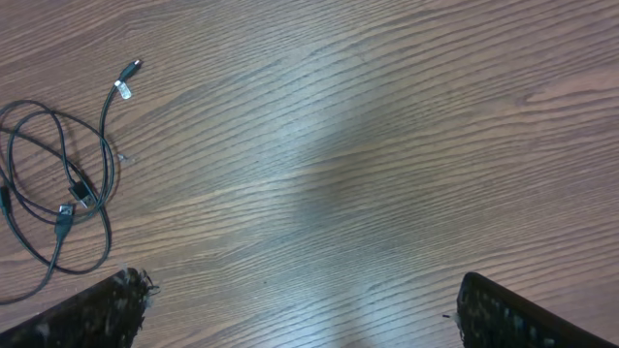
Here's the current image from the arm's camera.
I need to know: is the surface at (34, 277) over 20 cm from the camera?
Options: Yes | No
Yes
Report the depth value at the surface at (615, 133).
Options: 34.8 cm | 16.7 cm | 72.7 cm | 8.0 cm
34.8 cm
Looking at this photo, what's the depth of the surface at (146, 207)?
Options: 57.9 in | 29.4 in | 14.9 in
14.9 in
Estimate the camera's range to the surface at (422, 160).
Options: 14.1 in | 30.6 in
14.1 in
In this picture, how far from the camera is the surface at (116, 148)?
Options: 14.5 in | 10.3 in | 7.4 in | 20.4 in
14.5 in
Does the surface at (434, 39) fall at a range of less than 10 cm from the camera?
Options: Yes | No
No
